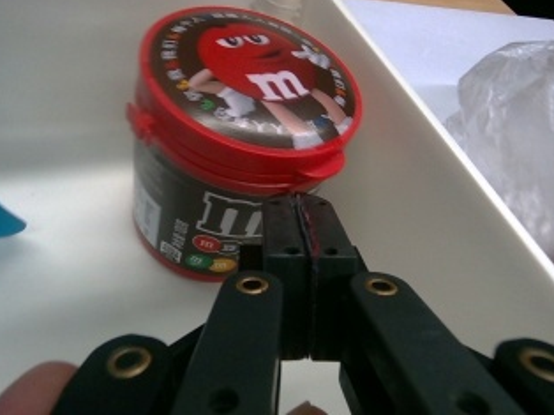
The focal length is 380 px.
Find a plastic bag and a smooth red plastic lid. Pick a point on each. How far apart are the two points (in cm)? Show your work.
Plastic bag: pixel (540, 124), depth ≈ 11.7 cm
Smooth red plastic lid: pixel (246, 108), depth ≈ 9.9 cm
Difference across the image ≈ 9.0 cm
Depth difference = 11.7 - 9.9 = 1.8 cm
Distance = √(difference across the image² + depth difference²) = √(9.0² + 1.8²) = 9.2 cm
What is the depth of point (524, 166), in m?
0.118
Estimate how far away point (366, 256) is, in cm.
13.8
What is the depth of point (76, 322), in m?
0.127
